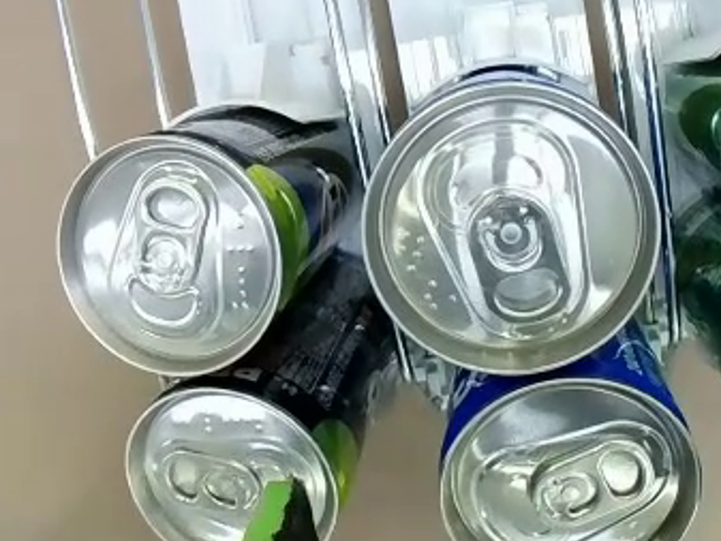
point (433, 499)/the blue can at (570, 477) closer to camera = the blue can at (570, 477)
